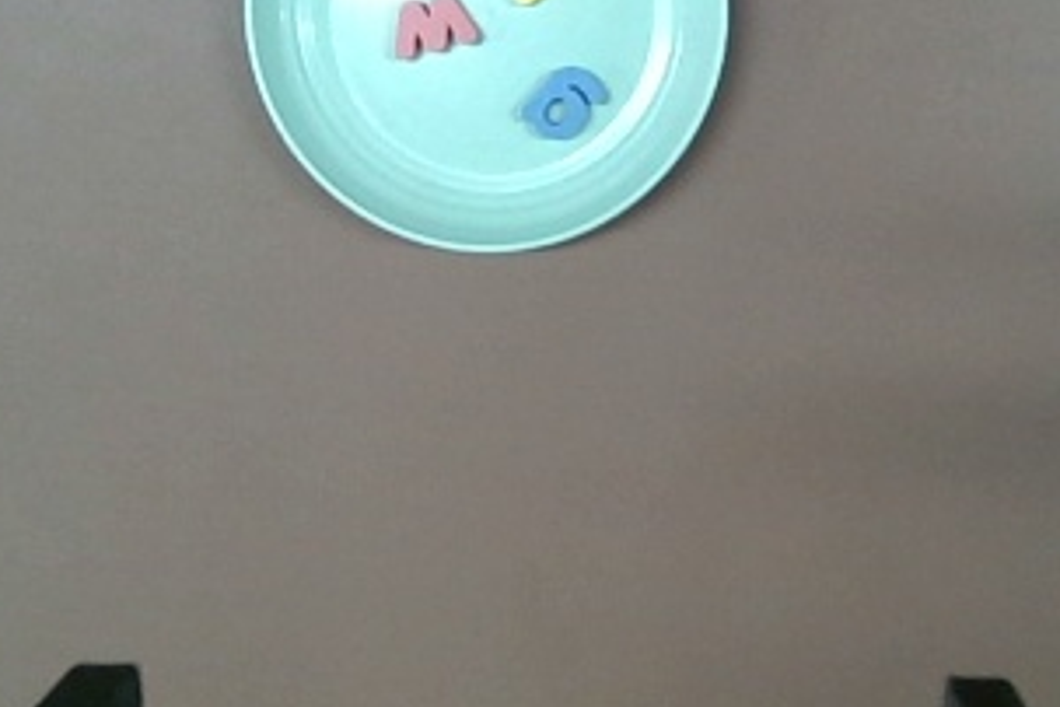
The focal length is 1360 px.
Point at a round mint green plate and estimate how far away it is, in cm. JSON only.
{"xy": [484, 120], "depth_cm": 58.5}
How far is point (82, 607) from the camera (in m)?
0.62
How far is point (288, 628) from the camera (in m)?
0.62
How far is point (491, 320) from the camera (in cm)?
60.2
